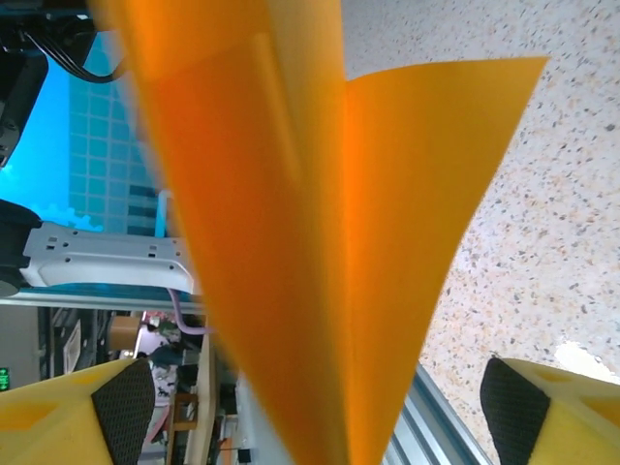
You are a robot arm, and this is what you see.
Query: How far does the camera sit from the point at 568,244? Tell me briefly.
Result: 19.1 centimetres, roughly.
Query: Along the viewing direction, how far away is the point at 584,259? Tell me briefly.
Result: Estimated at 18.2 centimetres.
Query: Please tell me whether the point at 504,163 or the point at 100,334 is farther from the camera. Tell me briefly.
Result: The point at 100,334, I'd say.
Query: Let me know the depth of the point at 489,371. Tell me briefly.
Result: Roughly 8.9 centimetres from the viewpoint.
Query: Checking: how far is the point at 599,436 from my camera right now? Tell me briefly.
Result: 5.7 centimetres, roughly.
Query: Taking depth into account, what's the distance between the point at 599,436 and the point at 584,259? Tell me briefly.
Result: About 15.5 centimetres.
